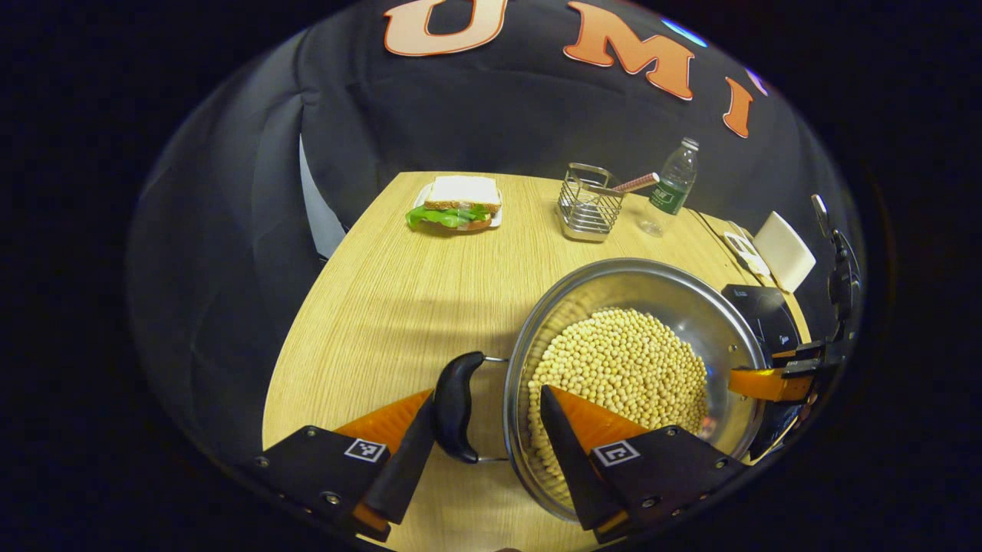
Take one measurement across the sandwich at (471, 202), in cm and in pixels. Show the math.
Actual size ≈ 10.8 cm
Opposite edges: (423, 201), (501, 204)
Size in pixels = √((501 - 423)² + (204 - 201)²) = 78 px
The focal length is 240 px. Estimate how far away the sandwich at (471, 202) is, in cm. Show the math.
Depth = focal length × actual size / size in pixels = 240 × 10.8 / 78 = 33.2 cm
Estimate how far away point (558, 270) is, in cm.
30.3
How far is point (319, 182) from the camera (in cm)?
48.2
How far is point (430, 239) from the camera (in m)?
0.329
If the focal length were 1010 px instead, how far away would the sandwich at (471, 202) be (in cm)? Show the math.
Depth = focal length × actual size / size in pixels = 1010 × 10.8 / 78 = 139.8 cm
